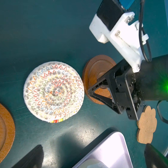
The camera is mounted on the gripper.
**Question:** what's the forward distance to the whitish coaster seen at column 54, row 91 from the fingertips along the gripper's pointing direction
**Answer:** 0.10 m along the approach axis.

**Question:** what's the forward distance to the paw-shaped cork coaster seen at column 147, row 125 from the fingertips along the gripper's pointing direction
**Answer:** 0.20 m along the approach axis.

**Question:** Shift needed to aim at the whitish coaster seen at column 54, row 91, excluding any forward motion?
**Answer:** Slide 0.07 m left and 0.00 m up.

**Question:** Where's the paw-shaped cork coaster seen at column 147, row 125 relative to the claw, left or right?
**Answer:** It's right for the paw-shaped cork coaster seen at column 147, row 125.

